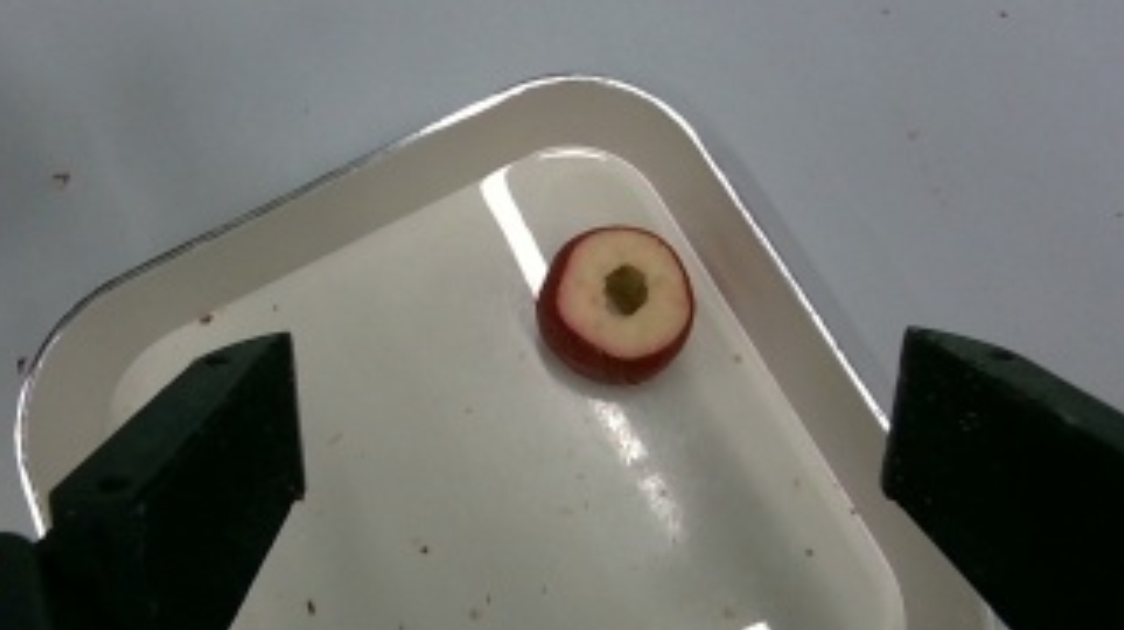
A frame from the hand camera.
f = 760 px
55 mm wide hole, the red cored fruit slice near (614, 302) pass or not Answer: Yes
